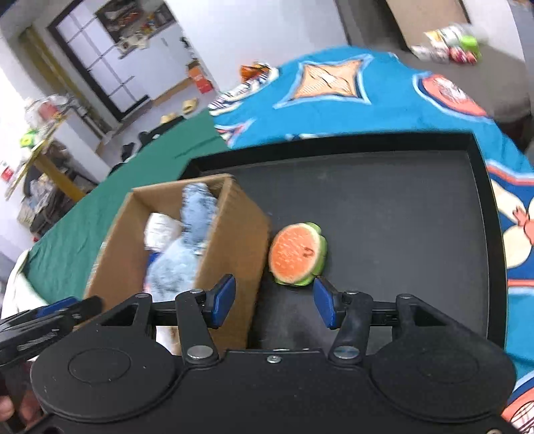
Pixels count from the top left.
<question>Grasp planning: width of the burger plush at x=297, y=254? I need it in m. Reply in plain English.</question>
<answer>The burger plush at x=297, y=254 has a width of 0.054 meters.</answer>
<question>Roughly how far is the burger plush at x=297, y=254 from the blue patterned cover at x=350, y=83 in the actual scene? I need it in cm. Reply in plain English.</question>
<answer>The burger plush at x=297, y=254 and the blue patterned cover at x=350, y=83 sit about 35.5 centimeters from each other.</answer>
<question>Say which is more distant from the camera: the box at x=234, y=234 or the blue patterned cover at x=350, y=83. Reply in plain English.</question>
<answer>In this photo, of the box at x=234, y=234 and the blue patterned cover at x=350, y=83, the more distant one is the blue patterned cover.</answer>
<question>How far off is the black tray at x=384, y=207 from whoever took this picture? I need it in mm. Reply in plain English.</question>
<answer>The camera is separated from the black tray at x=384, y=207 by 241 millimeters.</answer>
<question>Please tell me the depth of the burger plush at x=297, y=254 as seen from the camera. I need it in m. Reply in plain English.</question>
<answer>The burger plush at x=297, y=254 appears at a camera distance of 0.222 meters.</answer>
